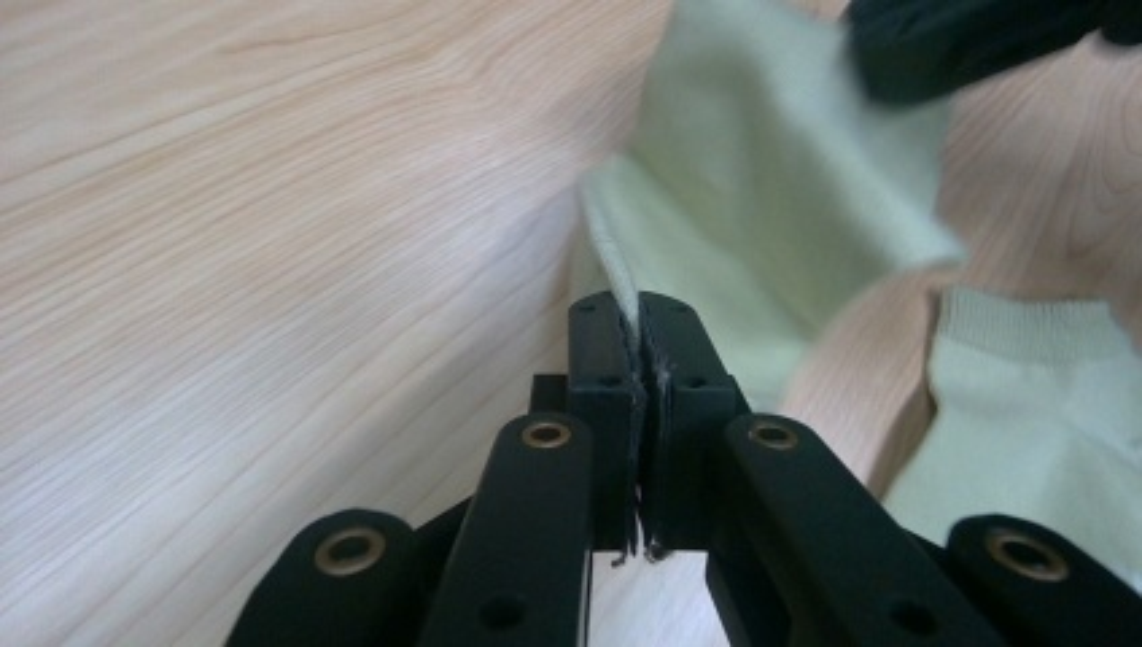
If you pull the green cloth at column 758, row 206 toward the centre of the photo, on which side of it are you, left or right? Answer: Left
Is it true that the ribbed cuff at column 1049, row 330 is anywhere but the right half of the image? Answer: No
